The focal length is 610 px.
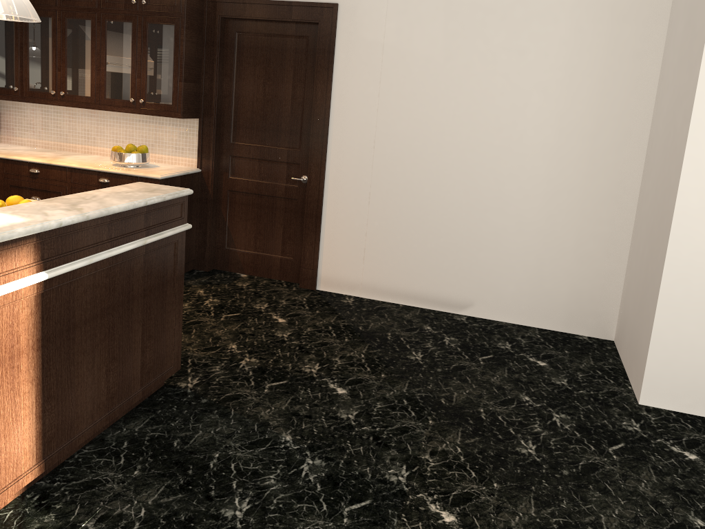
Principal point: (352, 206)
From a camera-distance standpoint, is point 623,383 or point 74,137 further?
point 74,137

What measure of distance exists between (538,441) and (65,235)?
243 centimetres

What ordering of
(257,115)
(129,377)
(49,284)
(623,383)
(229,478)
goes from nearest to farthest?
(49,284) < (229,478) < (129,377) < (623,383) < (257,115)

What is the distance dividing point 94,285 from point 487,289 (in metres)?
3.10

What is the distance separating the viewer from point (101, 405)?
8.82 feet

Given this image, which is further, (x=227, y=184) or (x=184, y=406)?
(x=227, y=184)

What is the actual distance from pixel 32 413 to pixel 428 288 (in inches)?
125

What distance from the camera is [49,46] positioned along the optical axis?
5152 millimetres

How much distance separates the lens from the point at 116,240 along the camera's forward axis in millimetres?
2624

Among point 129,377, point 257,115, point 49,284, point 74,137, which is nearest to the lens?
point 49,284

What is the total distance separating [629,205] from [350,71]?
2311 mm

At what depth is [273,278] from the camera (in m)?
5.34

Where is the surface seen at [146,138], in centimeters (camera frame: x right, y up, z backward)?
(-182, 61, -537)

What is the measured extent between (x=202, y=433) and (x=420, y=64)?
304cm

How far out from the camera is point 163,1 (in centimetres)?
482

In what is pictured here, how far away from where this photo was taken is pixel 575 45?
4.33 meters

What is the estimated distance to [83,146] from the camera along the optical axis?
5.56 meters

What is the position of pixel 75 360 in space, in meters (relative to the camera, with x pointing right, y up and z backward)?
(-1.13, -0.63, -2.48)

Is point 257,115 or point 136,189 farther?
point 257,115

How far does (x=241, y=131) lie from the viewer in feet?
17.1

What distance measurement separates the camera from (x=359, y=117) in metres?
4.83

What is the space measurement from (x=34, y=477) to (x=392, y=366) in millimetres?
2082

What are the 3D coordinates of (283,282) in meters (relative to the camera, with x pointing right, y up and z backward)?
(-0.60, -0.65, -5.29)
